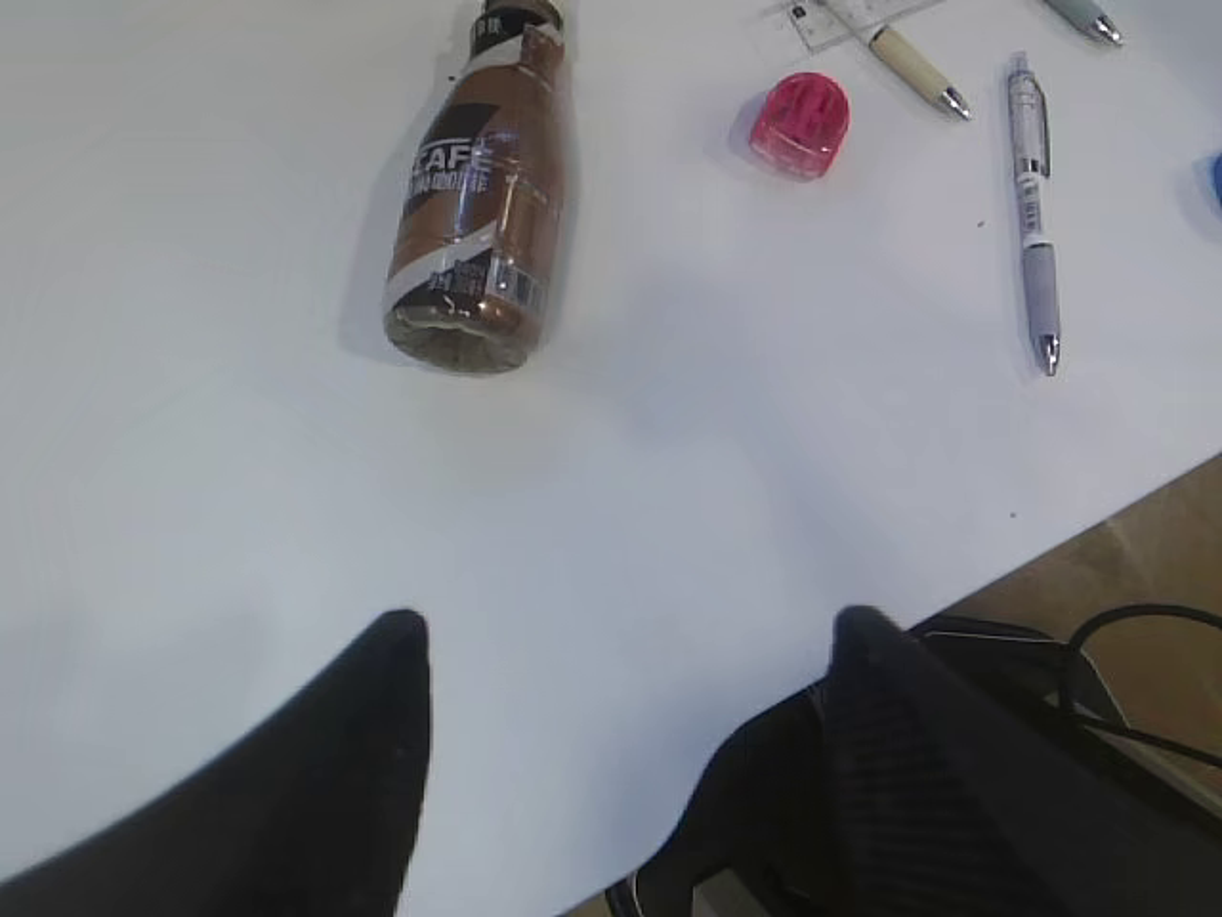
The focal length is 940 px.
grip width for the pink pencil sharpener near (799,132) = 3.6cm.
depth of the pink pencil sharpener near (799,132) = 39.1cm.
